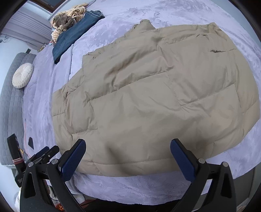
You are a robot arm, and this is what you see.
[INFO] sensor-to-point (164, 181) distance (cm): 16.9
[INFO] point (168, 63) camera depth (cm): 13.8
[INFO] camera-to-lavender blanket near (147, 187) distance (cm): 18.4
[INFO] est. distance the lavender blanket near (147, 187) to point (117, 167) (cm): 9.7
[INFO] estimated depth of point (87, 91) (cm): 19.7
[INFO] distance from point (87, 91) to point (117, 153) (cm): 13.5
[INFO] distance camera to point (117, 153) (cm): 16.7
